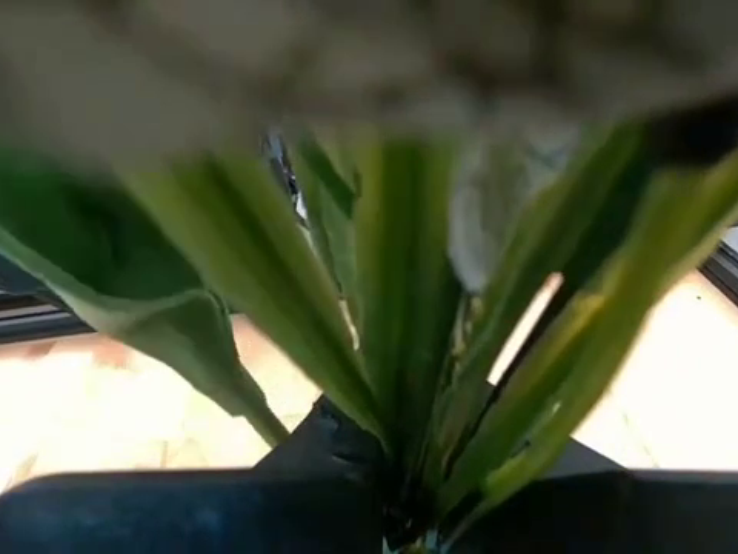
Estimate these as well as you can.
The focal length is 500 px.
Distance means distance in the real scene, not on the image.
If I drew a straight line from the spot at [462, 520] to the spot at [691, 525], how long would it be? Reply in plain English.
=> Approximately 40 millimetres.
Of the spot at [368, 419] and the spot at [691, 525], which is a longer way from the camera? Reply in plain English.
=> The spot at [368, 419] is further away.
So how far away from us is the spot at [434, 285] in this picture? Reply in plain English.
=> Somewhere near 69 millimetres.
